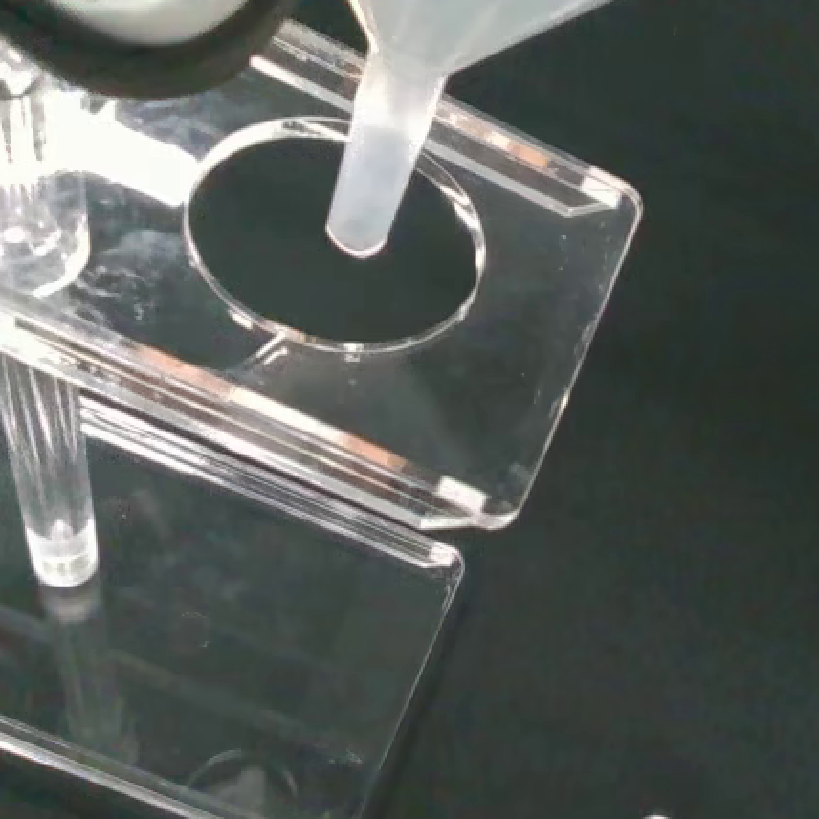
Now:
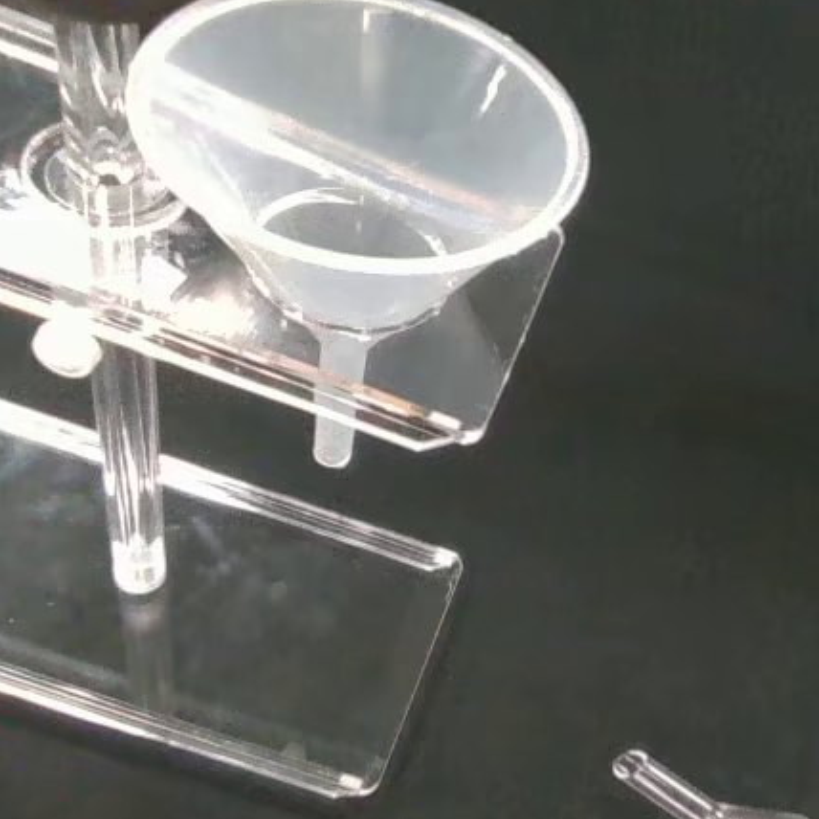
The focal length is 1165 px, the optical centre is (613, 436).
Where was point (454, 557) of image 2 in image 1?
[454, 554]
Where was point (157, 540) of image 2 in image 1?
[87, 526]
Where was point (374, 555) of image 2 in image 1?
[357, 546]
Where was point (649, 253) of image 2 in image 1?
[706, 182]
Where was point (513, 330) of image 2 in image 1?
[569, 350]
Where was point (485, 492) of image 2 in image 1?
hidden
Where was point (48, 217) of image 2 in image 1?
out of view
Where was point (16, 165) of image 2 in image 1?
out of view
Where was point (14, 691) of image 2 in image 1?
out of view
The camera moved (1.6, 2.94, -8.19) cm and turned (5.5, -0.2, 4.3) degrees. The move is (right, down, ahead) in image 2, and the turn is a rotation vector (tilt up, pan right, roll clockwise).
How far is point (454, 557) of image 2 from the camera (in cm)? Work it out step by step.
Same point in image 1: (454, 554)
Lens distortion: small
Without the rotation = (454, 554) rotated by (-5.5, 0.2, -4.3) degrees = (469, 680)
Disparity in y = 680 - 557 = 123 px
Pixels from centre = 680 - 436 = 244 px
Depth = (focal length * move down - pixels from centre * move ahead) / disparity = (1165 * 2.94 - 244 * (-8.19)) / 123 = (3425.1 - (-1998.36)) / 123 = 5423.46 / 123 = 44.1 cm
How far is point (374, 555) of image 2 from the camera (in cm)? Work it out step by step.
Same point in image 1: (357, 546)
Lens distortion: small
Without the rotation = (357, 546) rotated by (-5.5, 0.2, -4.3) degrees = (371, 679)
Disparity in y = 679 - 555 = 124 px
Pixels from centre = 679 - 436 = 243 px
Depth = (focal length * move down - pixels from centre * move ahead) / disparity = (1165 * 2.94 - 243 * (-8.19)) / 124 = (3425.1 - (-1990.17)) / 124 = 5415.27 / 124 = 43.7 cm
